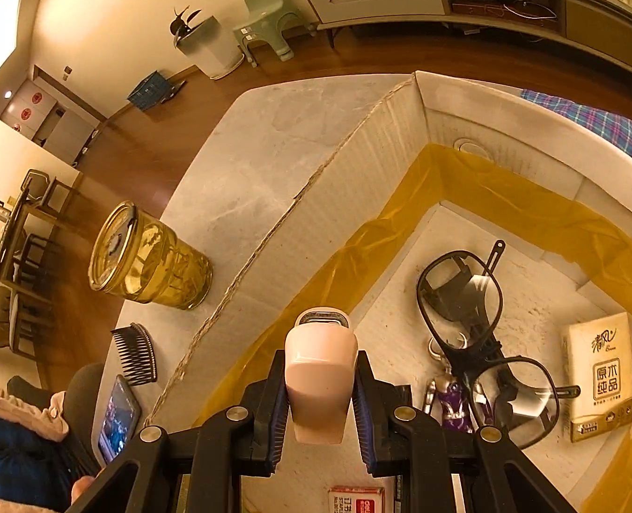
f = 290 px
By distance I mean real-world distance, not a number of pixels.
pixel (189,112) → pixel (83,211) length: 167.2 centimetres
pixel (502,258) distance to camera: 17.0 centimetres
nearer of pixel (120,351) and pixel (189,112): pixel (120,351)
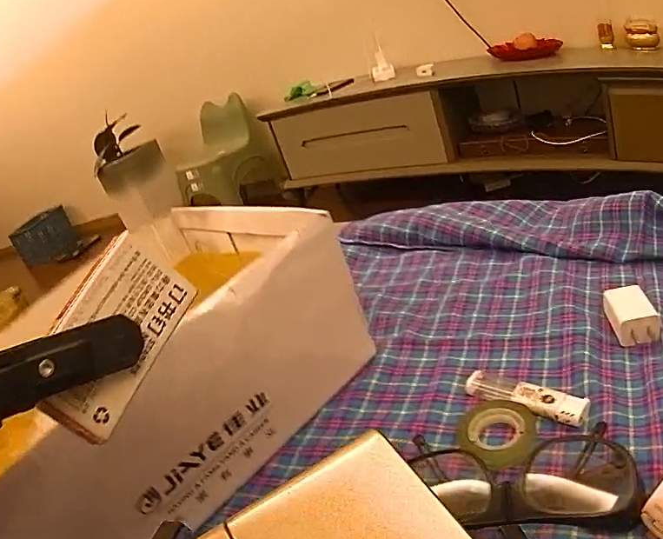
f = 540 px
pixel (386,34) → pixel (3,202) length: 323.2 centimetres
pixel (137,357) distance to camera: 17.2 centimetres
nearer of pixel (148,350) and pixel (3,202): pixel (148,350)
